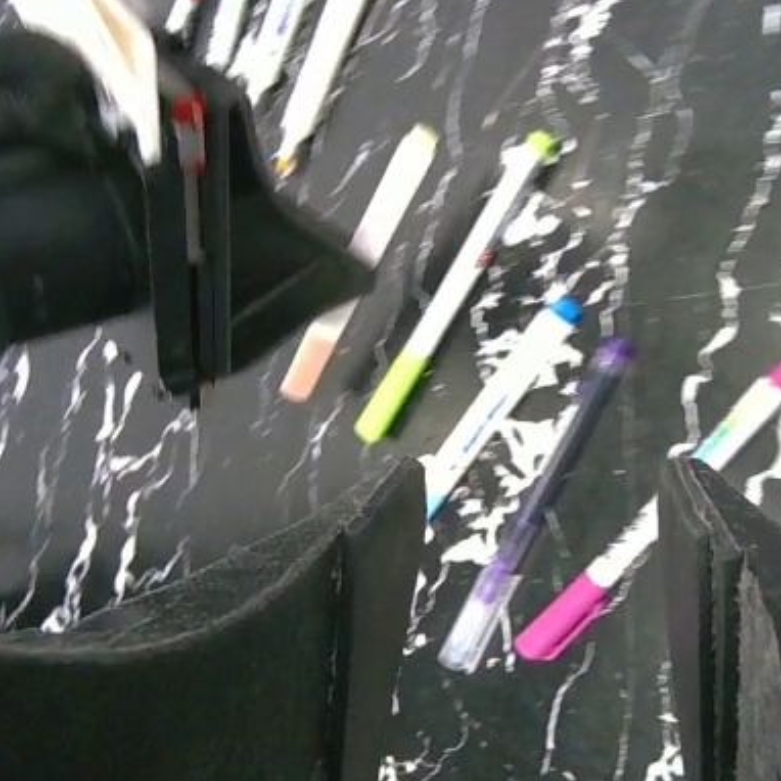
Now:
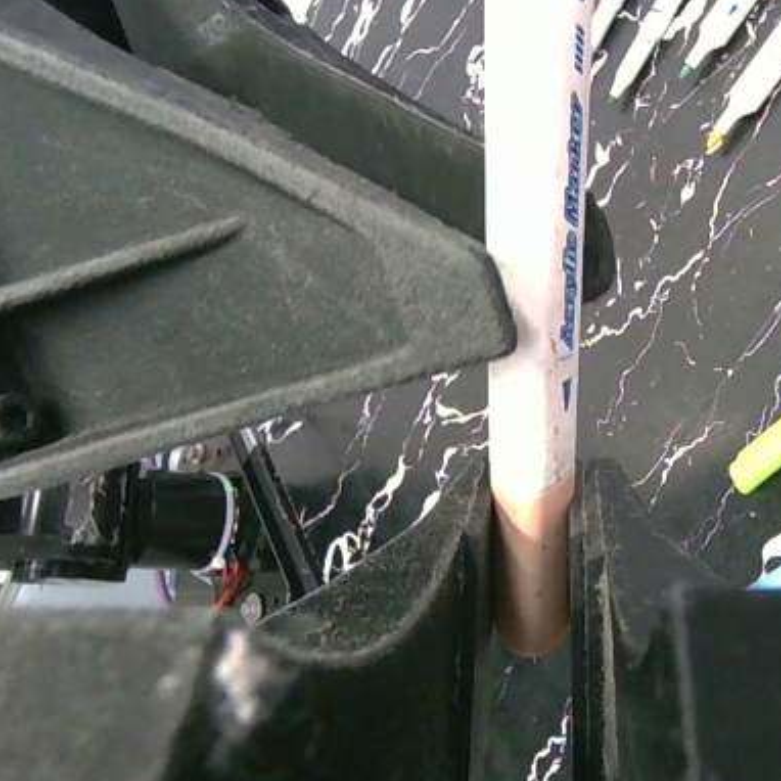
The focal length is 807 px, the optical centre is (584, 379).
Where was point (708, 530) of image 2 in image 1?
hidden
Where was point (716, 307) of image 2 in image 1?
hidden
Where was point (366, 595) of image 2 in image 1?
on the gripper
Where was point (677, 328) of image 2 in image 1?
hidden
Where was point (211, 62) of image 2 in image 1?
out of view
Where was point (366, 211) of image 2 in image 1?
out of view
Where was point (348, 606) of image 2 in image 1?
on the gripper
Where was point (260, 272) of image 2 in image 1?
out of view
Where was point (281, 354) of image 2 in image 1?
out of view
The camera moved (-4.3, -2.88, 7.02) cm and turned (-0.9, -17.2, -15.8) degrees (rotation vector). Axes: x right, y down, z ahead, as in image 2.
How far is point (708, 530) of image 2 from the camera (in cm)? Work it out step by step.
Match in image 1: hidden, so can't triangulate
Estimated depth ~ 28.9 cm
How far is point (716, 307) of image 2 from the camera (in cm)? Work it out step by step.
Match in image 1: hidden, so can't triangulate
Estimated depth ~ 30.6 cm
